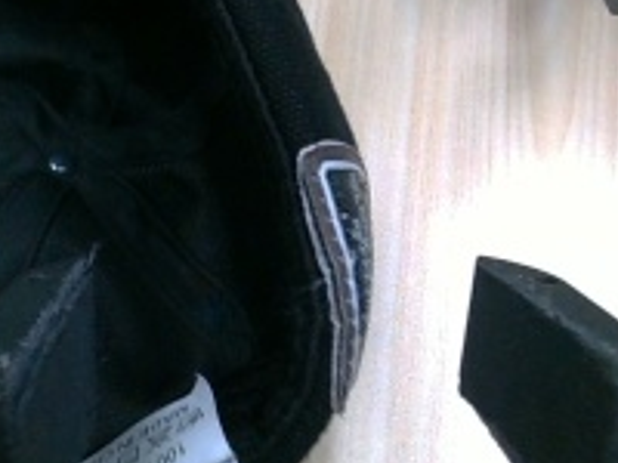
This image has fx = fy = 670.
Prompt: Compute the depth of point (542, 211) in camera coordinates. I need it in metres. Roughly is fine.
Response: It's roughly 0.19 m from the lens.

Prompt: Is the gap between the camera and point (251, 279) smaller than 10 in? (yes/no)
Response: Yes

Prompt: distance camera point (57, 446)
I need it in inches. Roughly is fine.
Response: It's 3 in away.

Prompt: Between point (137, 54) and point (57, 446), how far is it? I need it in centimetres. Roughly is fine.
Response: Straight line: 15 cm.

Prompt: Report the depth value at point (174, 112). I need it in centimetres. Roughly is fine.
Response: I'd estimate 20 cm.

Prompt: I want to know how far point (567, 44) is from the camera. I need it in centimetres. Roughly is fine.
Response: It's about 22 cm away.

